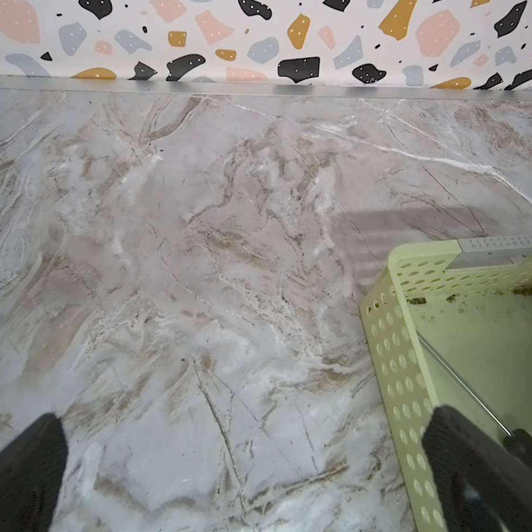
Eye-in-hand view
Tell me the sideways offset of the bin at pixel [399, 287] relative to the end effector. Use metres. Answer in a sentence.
The side-to-side move that centers the gripper on the bin at pixel [399, 287] is 0.112 m to the right.
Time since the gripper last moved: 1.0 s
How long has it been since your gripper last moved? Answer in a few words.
1.0 s
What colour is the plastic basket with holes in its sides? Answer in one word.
Green
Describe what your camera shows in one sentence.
A pale green perforated basket with a thin metal-shafted tool inside sits at the right of a grey and brown marbled surface, with a colourful terrazzo-patterned backdrop behind and dark gripper fingertips at the lower edges.
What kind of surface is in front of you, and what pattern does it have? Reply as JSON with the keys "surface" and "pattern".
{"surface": "countertop or tabletop", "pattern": "marbled"}
